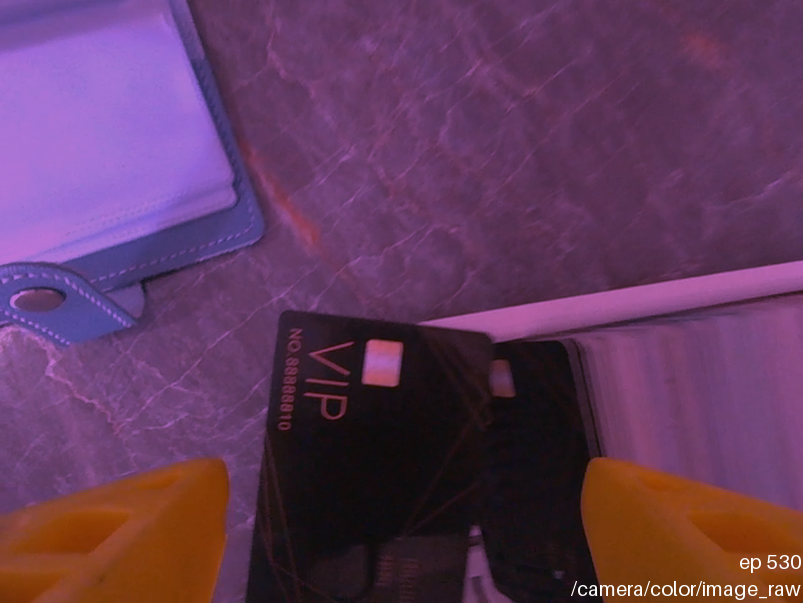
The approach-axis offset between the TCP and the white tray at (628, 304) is 5.1 centimetres.
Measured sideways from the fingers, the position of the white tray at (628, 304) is 6.0 centimetres right.
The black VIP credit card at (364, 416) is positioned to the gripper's left.
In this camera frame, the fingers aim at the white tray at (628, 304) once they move up.
